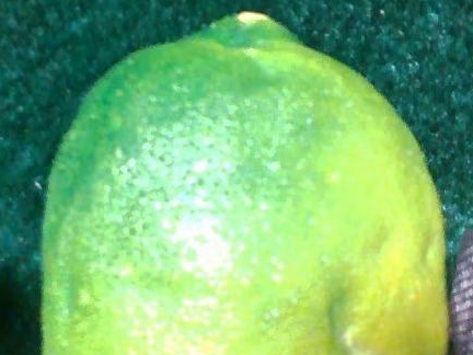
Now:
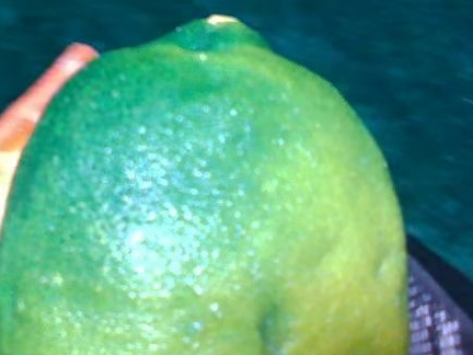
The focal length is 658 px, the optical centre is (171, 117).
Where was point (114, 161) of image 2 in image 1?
moved
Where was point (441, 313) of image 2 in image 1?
moved
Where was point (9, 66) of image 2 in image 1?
out of view
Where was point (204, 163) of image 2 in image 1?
moved
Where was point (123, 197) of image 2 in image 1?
moved
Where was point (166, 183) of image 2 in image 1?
moved
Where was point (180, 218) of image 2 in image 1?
moved
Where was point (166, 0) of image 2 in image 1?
out of view
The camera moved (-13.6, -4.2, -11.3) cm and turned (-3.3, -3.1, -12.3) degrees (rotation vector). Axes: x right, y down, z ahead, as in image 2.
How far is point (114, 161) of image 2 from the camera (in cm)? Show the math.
In image 1: it moved, so can't triangulate
Depth ≈ 8.3 cm
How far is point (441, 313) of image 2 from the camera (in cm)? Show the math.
In image 1: it moved, so can't triangulate
Depth ≈ 10.3 cm
